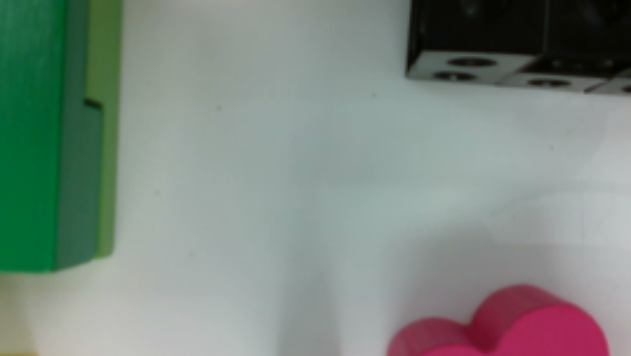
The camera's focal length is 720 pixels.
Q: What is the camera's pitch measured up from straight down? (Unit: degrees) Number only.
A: 3
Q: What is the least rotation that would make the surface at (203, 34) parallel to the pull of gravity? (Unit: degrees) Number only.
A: 90
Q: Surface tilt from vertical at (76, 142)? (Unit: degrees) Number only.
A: 1
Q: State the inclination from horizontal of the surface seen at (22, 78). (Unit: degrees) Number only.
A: 1
